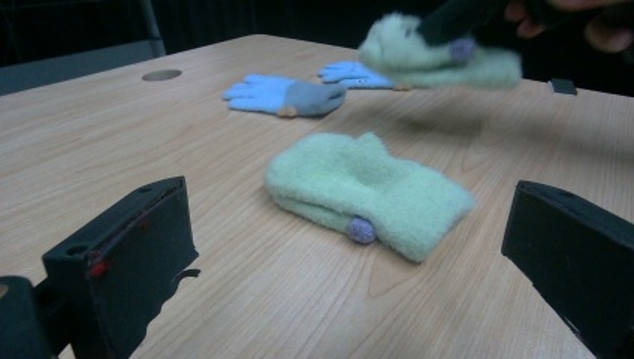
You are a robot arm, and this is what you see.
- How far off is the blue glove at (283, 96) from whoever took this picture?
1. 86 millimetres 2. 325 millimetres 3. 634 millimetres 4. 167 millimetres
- 2
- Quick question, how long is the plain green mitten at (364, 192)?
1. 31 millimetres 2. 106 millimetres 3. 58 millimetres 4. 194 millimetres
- 2
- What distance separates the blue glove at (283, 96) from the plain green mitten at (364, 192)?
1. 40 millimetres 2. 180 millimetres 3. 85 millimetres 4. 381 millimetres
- 2
